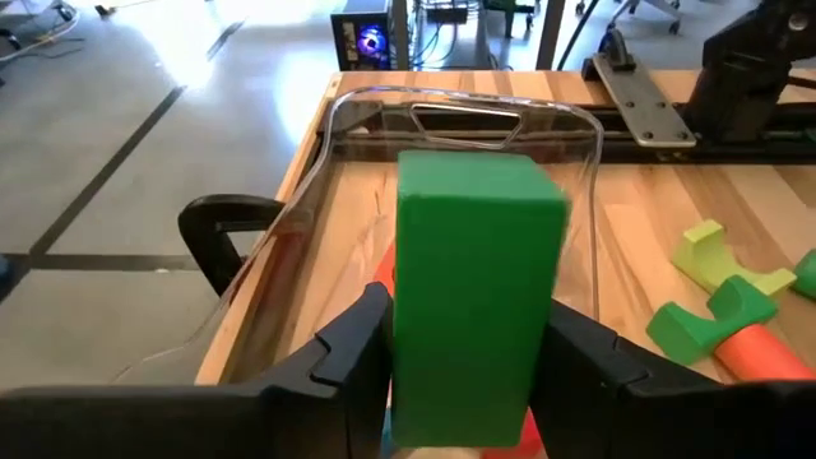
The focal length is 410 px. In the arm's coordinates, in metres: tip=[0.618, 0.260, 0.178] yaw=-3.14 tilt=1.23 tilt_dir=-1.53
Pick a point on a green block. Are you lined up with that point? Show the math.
Green block: at (478, 287)
Where the gripper would land if lowered straight down: (450, 305)
Gap right in the image ≈ 0.006 m
Gap up in the image ≈ -0.020 m (measured parallel to the ground, though from here the point appears above the landing spot)
Image right, in the arm's axes = (cos(yaw), sin(yaw)) = (cos(-3.14), sin(-3.14)) = (-1.000, -0.002)
Image up, in the arm's axes = (-sin(yaw), cos(yaw)) = (0.002, -1.000)
Move = gap right * image right + gap up * image up = 0.006 * (-1.000, -0.002) + (-0.020) * (0.002, -1.000) = (-0.006, 0.020) m
Goal = tip + move = (0.618, 0.260) + (-0.006, 0.020) = (0.612, 0.280) m
Distance to move = sqrt((-0.006)^2 + 0.020^2) = 0.021 m
Lined up (within 0.02 m)? 0.021 >= 0.02, so no
